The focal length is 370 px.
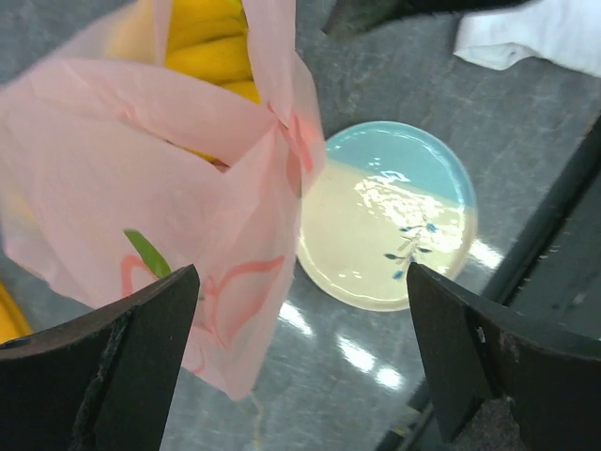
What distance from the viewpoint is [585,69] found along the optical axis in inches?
16.53

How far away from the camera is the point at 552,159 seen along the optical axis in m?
0.42

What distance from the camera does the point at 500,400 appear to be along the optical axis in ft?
0.26

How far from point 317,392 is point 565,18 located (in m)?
0.50

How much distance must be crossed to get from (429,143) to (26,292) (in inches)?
18.98

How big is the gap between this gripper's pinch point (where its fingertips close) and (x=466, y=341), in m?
0.07

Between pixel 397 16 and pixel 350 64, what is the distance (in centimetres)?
28.2

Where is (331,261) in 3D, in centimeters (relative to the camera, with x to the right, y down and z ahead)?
(2.9, 3.9, 41.1)

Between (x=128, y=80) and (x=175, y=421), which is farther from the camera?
(x=175, y=421)

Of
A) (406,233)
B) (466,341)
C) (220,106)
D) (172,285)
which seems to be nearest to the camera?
(466,341)

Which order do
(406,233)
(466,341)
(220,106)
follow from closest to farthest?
(466,341) → (220,106) → (406,233)

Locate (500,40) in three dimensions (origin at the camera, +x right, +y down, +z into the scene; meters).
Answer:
(0.204, -0.196, 0.383)

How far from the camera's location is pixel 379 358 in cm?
42.2

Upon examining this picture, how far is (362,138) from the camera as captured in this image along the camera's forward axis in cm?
41.0

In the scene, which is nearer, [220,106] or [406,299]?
[220,106]

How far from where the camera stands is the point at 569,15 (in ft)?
1.32

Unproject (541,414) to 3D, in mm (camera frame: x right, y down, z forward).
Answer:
(42, 33, 65)

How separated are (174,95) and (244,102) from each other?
49mm

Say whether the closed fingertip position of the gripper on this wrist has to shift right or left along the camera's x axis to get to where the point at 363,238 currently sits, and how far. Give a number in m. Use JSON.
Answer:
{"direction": "right", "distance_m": 0.066}

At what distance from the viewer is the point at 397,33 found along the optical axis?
41.7cm

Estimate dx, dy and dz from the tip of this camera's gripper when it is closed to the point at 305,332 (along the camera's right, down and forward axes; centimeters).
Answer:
(0.1, 10.1, 27.0)

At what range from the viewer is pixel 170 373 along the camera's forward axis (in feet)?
0.39

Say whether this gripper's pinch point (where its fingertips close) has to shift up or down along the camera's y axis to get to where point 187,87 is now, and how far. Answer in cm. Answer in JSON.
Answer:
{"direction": "up", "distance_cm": 10.9}

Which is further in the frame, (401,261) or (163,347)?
(401,261)

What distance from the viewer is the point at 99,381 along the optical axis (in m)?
0.08

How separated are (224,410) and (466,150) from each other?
406 millimetres

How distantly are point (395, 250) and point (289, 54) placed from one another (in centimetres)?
26.6
